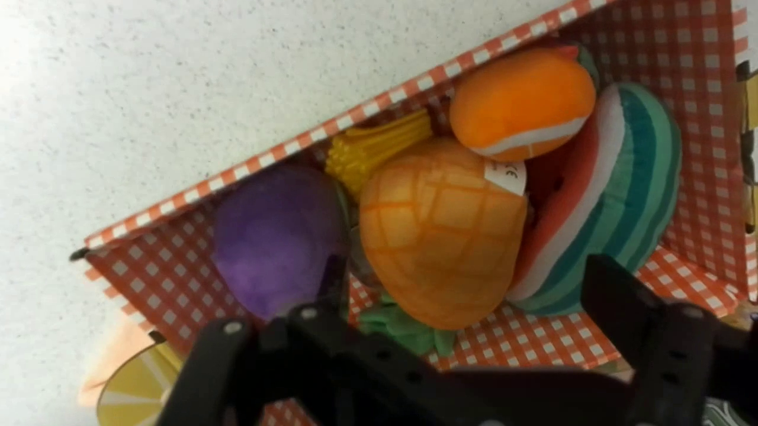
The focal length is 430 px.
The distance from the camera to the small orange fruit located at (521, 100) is 0.169 m.
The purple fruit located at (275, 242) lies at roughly 0.205 m from the camera.
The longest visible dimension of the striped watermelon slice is 0.114 m.
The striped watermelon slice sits 0.183 m from the camera.
